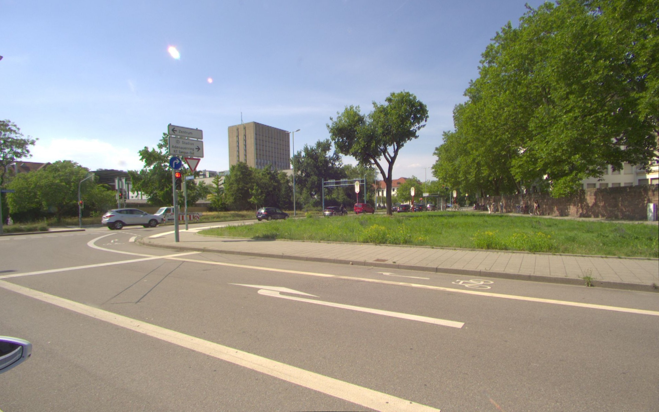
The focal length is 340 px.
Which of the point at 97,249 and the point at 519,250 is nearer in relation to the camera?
the point at 519,250

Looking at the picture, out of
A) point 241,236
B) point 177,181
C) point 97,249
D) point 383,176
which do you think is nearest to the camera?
point 97,249

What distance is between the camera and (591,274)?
6.96 meters

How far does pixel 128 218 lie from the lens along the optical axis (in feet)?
91.7

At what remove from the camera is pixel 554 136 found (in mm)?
23632

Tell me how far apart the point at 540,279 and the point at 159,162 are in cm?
6162

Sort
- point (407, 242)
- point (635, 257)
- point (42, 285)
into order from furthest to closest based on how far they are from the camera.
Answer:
point (407, 242), point (635, 257), point (42, 285)

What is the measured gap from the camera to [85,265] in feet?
32.0

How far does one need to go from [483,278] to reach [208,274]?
6.51 metres

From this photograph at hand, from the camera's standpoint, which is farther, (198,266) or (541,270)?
(198,266)

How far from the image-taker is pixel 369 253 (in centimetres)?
1061

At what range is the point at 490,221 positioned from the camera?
22.0 meters

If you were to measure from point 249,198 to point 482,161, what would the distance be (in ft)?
161

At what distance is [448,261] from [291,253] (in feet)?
16.1

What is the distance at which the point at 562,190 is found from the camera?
28432 millimetres

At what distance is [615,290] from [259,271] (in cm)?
763

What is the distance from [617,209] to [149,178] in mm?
59348

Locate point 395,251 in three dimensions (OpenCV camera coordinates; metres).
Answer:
(2.16, 1.24, 11.00)

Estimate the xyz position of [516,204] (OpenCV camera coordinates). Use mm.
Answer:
(23027, -934, 41520)

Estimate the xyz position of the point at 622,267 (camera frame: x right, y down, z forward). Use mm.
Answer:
(6800, 1247, 7840)

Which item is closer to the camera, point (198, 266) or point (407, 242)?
point (198, 266)

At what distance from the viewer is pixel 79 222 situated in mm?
45532

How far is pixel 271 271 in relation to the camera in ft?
28.4
